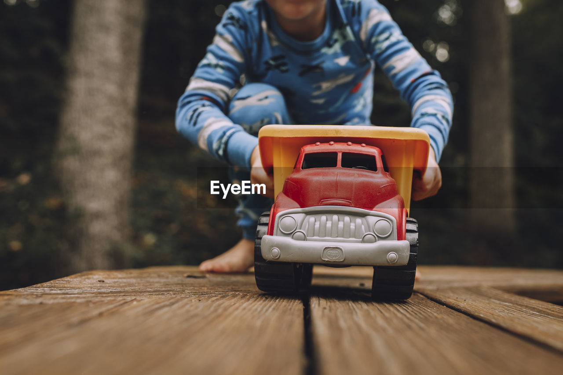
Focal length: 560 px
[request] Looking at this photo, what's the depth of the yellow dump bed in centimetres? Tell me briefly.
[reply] 69 cm.
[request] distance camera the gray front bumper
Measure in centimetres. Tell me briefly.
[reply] 63 cm.
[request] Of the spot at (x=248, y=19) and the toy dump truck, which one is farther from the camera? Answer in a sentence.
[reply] The spot at (x=248, y=19) is the more distant one.
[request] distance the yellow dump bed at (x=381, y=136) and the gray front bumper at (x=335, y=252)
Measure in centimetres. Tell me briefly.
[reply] Roughly 16 cm in a straight line.
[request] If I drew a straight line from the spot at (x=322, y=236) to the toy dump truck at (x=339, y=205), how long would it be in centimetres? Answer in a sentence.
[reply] I'd say 4 cm.
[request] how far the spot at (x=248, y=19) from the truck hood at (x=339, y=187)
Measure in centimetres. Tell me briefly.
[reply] Approximately 51 cm.
